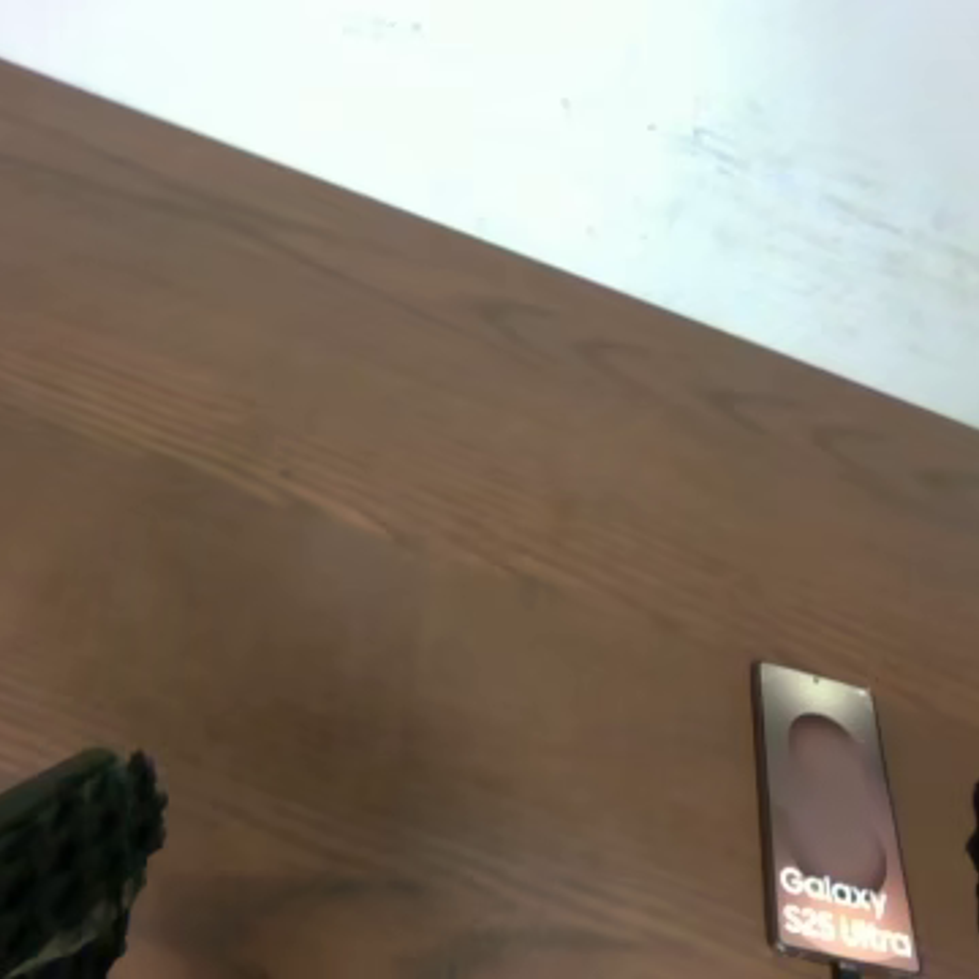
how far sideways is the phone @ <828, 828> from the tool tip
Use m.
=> From here, 0.135 m to the right.
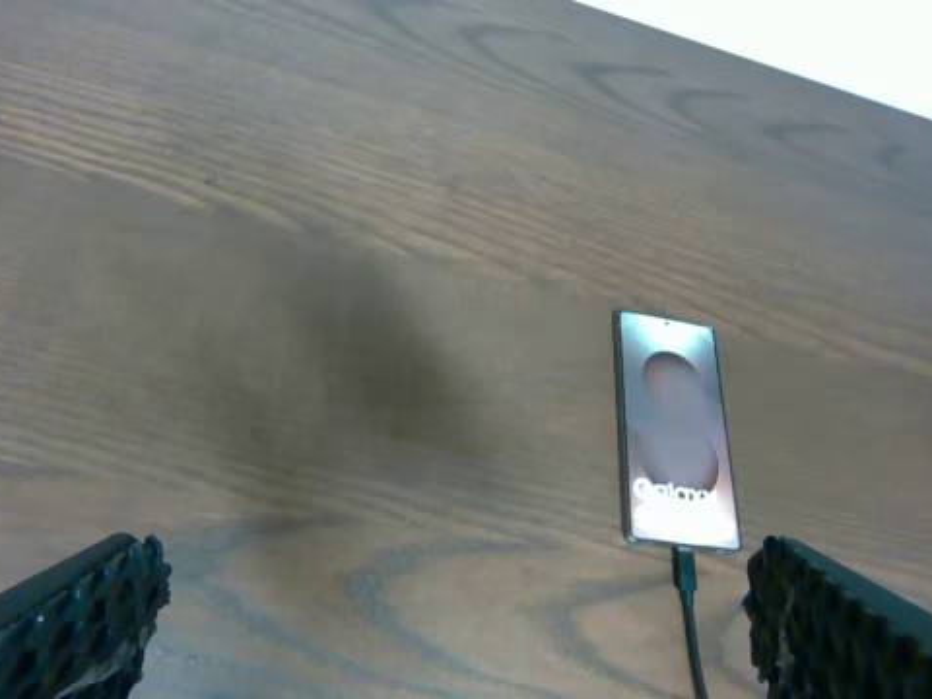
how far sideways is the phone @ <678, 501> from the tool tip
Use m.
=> From here, 0.139 m to the right.
